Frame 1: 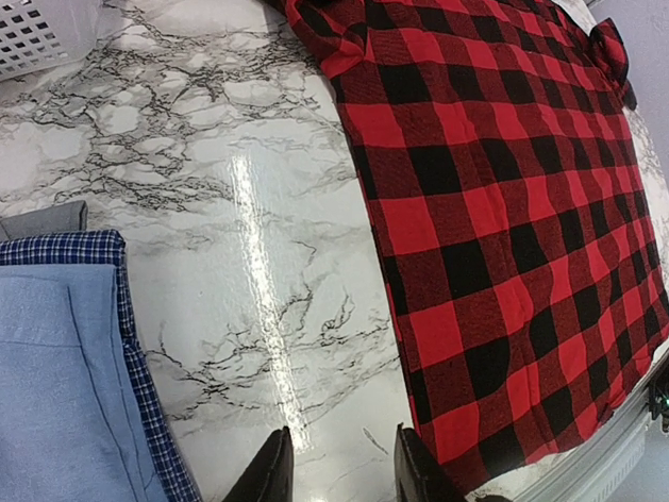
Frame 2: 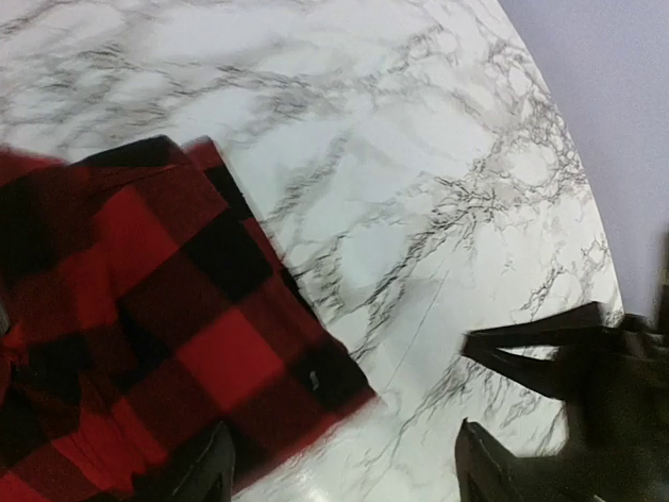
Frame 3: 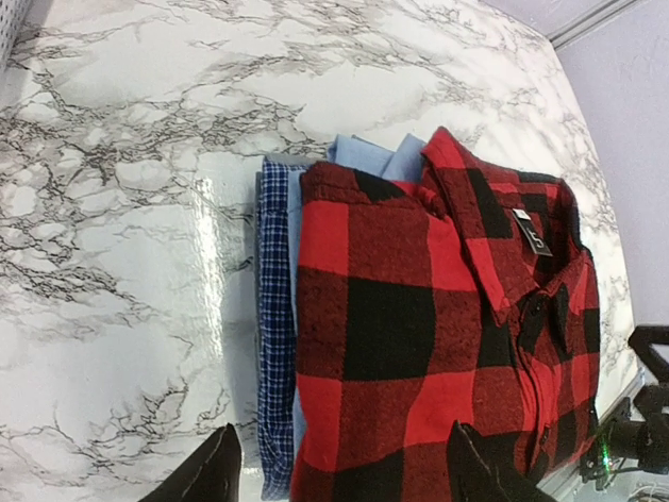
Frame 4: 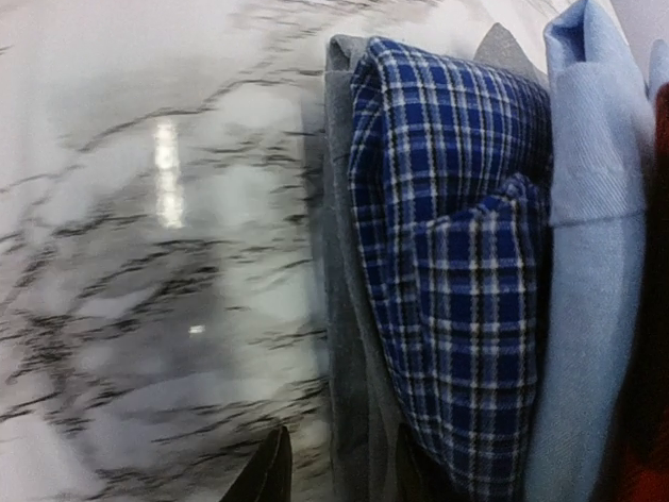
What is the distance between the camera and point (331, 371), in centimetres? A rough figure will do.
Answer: 10 centimetres
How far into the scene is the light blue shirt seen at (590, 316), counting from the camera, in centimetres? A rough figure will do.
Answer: 5 centimetres
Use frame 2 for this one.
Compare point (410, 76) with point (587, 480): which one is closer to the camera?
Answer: point (587, 480)
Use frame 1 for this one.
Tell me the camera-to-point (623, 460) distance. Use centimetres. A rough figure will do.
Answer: 31 centimetres
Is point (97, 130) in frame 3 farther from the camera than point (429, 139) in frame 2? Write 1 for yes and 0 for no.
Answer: 0
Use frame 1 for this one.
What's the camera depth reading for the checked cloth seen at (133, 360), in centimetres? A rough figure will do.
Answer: 15 centimetres
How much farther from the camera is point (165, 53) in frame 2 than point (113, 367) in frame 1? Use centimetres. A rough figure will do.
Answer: 8 centimetres
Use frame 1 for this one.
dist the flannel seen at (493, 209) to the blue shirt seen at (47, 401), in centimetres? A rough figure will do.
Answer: 32 centimetres
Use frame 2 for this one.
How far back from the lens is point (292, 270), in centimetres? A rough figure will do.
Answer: 24 centimetres
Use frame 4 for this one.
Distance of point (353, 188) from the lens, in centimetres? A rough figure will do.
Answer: 9 centimetres
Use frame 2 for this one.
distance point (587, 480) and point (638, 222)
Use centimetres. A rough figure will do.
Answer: 50 centimetres
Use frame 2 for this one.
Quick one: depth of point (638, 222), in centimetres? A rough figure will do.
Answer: 41 centimetres
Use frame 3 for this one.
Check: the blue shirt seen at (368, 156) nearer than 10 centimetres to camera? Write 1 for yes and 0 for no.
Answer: 0
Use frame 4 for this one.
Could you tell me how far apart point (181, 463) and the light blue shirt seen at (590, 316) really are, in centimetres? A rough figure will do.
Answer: 10 centimetres
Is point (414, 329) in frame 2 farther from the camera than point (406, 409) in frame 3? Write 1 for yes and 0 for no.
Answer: 1
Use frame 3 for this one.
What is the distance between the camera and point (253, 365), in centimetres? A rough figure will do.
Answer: 22 centimetres
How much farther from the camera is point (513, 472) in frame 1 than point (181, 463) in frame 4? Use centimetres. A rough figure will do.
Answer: 17 centimetres
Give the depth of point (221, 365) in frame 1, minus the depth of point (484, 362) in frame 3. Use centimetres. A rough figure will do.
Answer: 4 centimetres
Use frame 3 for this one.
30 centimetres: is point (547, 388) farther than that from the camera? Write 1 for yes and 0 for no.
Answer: 0
